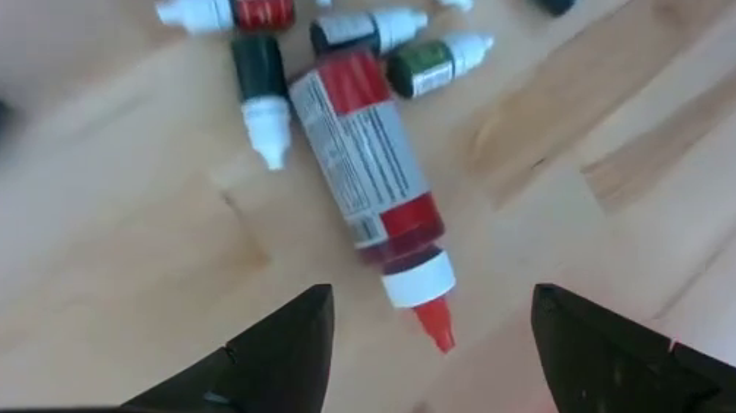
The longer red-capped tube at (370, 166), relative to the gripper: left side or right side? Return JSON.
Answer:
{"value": "left"}
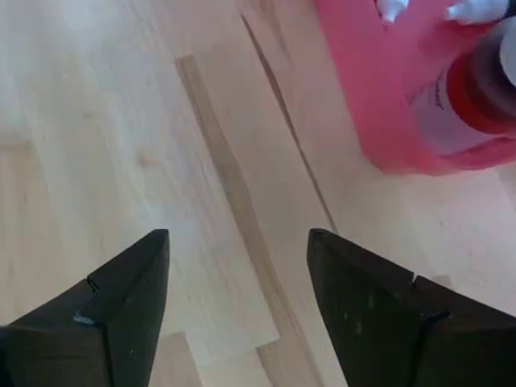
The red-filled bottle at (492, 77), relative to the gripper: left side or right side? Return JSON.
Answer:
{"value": "right"}
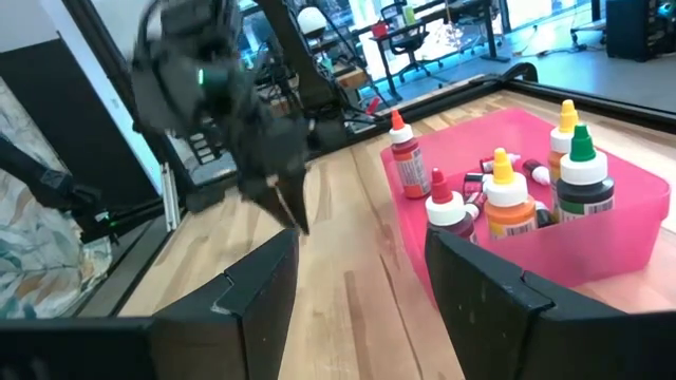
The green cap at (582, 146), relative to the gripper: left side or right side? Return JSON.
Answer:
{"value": "right"}
